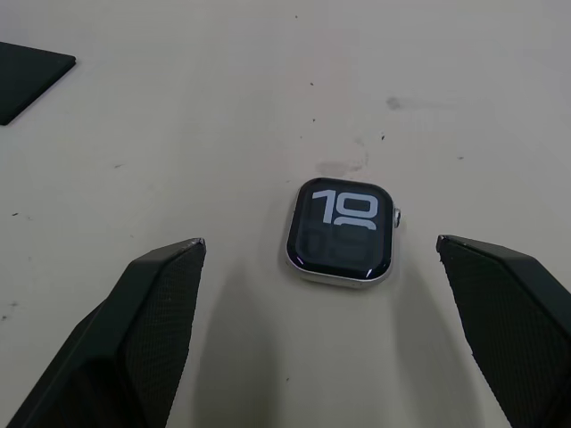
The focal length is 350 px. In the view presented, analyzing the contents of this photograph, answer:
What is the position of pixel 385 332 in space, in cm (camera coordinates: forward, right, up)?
(10.8, 3.1, -3.7)

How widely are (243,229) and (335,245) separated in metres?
0.035

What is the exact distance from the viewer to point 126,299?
0.213 feet

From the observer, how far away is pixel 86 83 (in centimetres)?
18.7

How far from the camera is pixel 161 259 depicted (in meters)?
0.077

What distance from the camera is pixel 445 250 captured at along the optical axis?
0.099 metres

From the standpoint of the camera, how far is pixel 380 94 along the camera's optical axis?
0.588 ft

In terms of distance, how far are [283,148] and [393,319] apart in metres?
0.085

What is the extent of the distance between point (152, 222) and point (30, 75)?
4.96 inches

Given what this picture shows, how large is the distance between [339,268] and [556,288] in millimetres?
57

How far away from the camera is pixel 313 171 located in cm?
14.8

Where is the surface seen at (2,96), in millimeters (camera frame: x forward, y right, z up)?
(173, -143, 58)

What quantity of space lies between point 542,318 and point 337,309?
60 mm

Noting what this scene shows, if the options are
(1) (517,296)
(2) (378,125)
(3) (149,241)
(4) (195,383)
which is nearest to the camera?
(1) (517,296)

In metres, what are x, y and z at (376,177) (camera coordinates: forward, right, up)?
(0.145, 0.038, 0.014)

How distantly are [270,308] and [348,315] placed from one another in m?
0.025

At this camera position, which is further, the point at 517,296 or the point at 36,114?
the point at 36,114

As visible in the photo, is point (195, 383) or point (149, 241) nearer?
point (195, 383)

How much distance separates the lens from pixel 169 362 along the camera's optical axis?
0.074 meters

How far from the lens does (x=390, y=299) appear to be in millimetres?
114

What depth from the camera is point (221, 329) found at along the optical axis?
4.26 inches

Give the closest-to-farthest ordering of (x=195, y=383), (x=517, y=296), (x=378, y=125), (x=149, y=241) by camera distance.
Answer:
(x=517, y=296)
(x=195, y=383)
(x=149, y=241)
(x=378, y=125)
